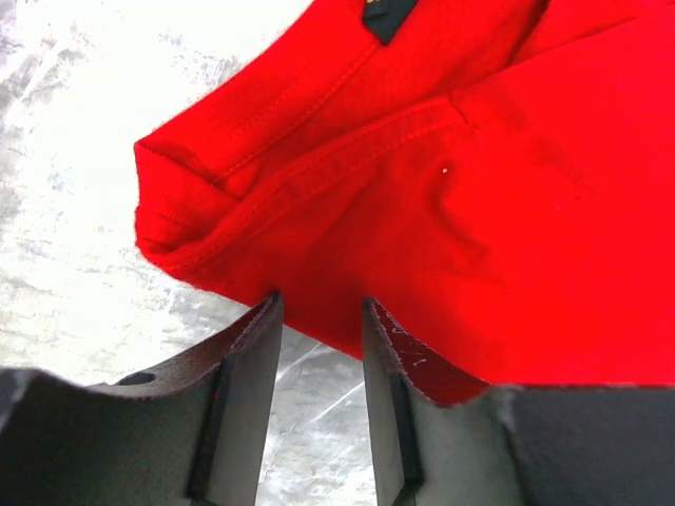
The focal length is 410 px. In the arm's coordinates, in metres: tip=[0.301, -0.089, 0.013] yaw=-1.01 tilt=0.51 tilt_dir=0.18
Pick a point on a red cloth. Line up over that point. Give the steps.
Red cloth: at (469, 173)
Going straight down, the gripper lands at: (317, 299)
Gap right in the picture ≈ 0.051 m
Gap up in the picture ≈ 0.046 m
Picture right, in the arm's axes = (cos(yaw), sin(yaw)) = (cos(-1.01), sin(-1.01)) = (0.532, -0.847)
Picture up, in the arm's axes = (-sin(yaw), cos(yaw)) = (0.847, 0.532)
Move = gap right × picture right + gap up × picture up = 0.051 × (0.532, -0.847) + 0.046 × (0.847, 0.532) = (0.066, -0.019) m
Goal = tip + move = (0.301, -0.089) + (0.066, -0.019) = (0.367, -0.108) m
Length of the move = √(0.066² + (-0.019)²) = 0.069 m
Lined up before moving (within 0.02 m)? 0.069 ≥ 0.02, so no
